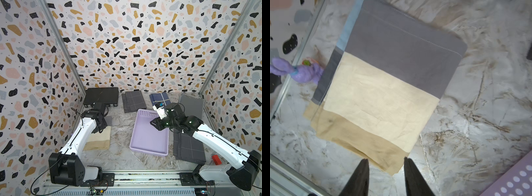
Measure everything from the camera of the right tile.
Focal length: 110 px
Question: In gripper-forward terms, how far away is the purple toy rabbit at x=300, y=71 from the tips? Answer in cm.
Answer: 12.7 centimeters along the approach axis.

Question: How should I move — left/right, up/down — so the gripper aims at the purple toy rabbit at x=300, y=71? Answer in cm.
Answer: Go 15.0 centimeters to the left and 4.5 centimeters up.

